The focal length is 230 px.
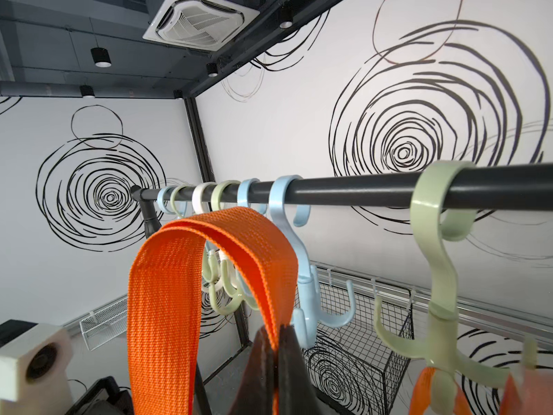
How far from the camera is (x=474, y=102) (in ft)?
1.09

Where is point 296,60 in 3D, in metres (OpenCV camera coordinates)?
(0.044, -0.300, 0.506)

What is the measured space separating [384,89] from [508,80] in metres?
0.16

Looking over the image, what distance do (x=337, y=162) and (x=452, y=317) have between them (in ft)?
1.32

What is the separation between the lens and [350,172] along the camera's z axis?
49.5 cm

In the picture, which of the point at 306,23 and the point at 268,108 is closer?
the point at 306,23

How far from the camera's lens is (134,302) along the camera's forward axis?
0.438 feet

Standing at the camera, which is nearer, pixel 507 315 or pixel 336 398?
pixel 507 315

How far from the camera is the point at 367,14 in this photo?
391 mm

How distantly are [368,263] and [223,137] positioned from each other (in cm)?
56.6

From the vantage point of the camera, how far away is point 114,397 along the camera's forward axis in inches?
8.28

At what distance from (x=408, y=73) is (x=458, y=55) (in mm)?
64

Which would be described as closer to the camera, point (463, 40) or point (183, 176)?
point (463, 40)

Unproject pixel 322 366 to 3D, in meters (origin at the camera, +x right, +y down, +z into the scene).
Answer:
(0.147, 0.478, 0.749)

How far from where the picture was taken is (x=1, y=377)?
13.6 cm

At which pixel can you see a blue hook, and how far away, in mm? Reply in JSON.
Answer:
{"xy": [308, 305], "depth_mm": 199}

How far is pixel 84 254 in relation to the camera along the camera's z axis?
2.099 feet

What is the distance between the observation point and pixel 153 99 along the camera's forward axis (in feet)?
2.46
